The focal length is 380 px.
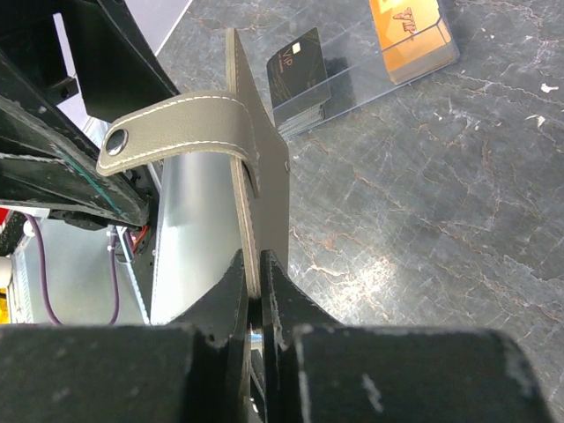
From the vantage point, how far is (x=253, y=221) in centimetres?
12.3

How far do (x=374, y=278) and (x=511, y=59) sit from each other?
0.211m

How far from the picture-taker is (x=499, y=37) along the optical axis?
0.321 m

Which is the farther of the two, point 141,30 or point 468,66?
point 141,30

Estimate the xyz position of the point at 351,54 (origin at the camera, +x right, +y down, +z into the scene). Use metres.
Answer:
(0.072, -0.166, 0.405)

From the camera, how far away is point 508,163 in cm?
30.1

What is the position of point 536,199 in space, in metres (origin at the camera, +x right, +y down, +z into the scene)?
(0.185, -0.009, 0.287)

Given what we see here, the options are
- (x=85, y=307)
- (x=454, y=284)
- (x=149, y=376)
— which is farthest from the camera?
(x=85, y=307)

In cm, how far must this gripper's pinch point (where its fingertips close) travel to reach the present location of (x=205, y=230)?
2.5

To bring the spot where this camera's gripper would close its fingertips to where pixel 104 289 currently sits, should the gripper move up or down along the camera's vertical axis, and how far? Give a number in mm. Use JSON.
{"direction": "down", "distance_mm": 112}

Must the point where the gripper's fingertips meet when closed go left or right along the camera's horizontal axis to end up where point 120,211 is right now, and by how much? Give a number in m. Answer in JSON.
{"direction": "left", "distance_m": 0.055}

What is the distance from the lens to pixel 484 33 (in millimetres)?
328

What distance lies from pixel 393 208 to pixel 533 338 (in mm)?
141

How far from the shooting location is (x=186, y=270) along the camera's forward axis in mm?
154

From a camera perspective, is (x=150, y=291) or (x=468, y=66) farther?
(x=150, y=291)

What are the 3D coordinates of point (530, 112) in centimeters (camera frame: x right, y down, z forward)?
(18.8, -7.5, 29.8)

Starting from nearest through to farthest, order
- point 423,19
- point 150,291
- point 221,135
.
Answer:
point 221,135 → point 423,19 → point 150,291

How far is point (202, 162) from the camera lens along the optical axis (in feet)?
0.559

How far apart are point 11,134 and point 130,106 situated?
59 millimetres

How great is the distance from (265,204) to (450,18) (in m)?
0.308

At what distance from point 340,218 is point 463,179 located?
0.374ft

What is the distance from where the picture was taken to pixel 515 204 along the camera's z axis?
0.965 ft

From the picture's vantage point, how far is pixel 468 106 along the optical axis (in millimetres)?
326

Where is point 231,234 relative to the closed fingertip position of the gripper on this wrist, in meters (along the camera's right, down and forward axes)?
(-0.011, -0.008, 0.007)

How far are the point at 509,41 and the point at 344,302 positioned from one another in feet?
0.852

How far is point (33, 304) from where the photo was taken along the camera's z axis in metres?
0.773

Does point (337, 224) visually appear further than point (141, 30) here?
No
